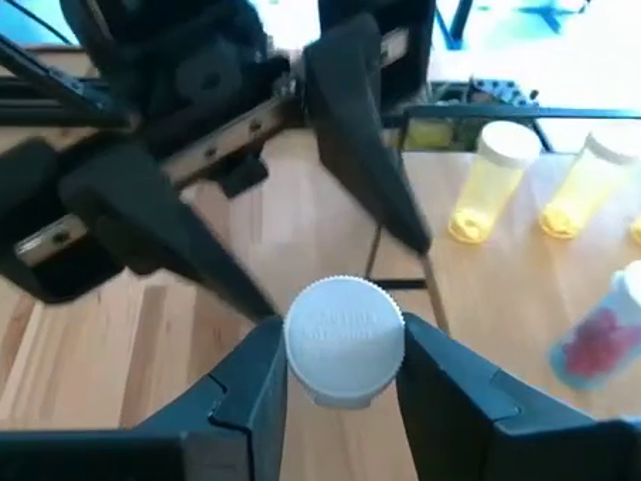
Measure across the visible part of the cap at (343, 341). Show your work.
Physical span ≈ 2.8 cm
Endpoints: (343, 276), (343, 408)
Span in the image = 408 − 276 = 132 px
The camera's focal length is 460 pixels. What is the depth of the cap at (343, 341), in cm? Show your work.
Distance = focal length × physical span ÷ span in the image = 460 × 2.8 ÷ 132 = 9.8 cm
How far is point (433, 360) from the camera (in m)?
0.08
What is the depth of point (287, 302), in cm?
39.0
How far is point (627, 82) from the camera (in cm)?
225.7
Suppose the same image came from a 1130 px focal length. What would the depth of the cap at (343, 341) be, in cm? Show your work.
Distance = focal length × physical span ÷ span in the image = 1130 × 2.8 ÷ 132 = 24.0 cm
